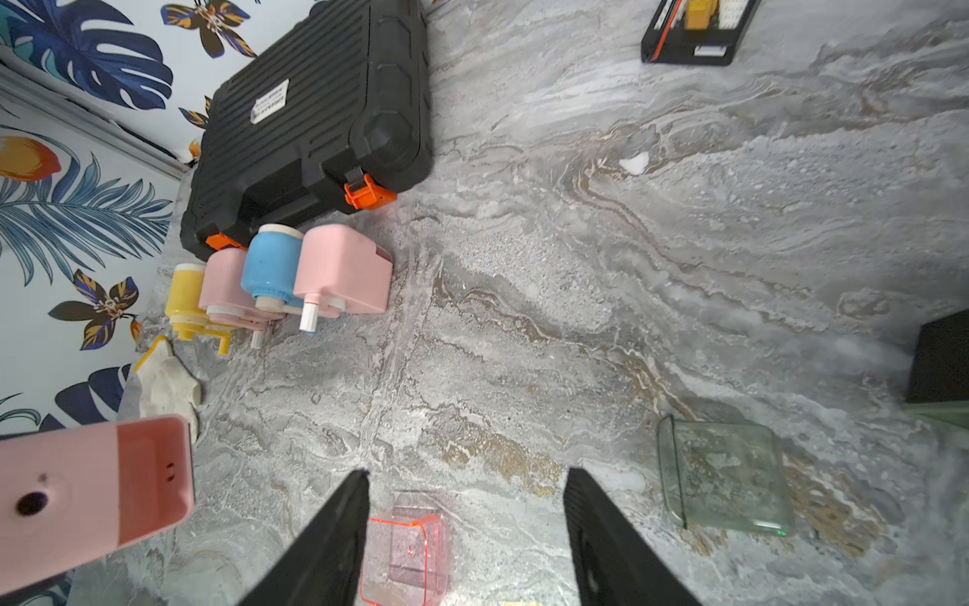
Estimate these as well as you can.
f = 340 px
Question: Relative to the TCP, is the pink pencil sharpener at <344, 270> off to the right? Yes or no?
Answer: no

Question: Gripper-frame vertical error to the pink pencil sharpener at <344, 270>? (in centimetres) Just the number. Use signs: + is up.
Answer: -2.7

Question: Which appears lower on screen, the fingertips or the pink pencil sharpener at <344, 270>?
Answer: the fingertips

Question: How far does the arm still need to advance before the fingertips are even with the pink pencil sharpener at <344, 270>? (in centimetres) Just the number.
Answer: 21.5

